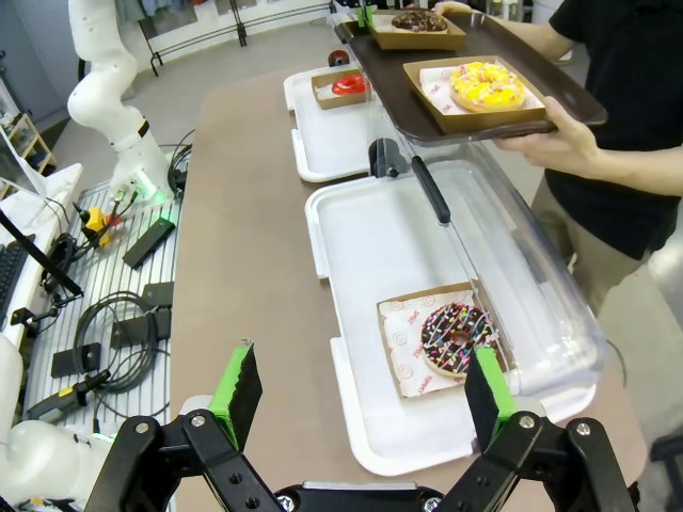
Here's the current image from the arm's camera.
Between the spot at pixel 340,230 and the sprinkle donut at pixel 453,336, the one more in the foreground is the sprinkle donut at pixel 453,336.
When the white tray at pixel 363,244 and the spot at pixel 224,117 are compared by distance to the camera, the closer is the white tray at pixel 363,244.
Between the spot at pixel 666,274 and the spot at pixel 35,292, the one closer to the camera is the spot at pixel 35,292.
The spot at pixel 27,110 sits 267.5 cm from the camera.
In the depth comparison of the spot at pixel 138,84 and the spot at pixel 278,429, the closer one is the spot at pixel 278,429.
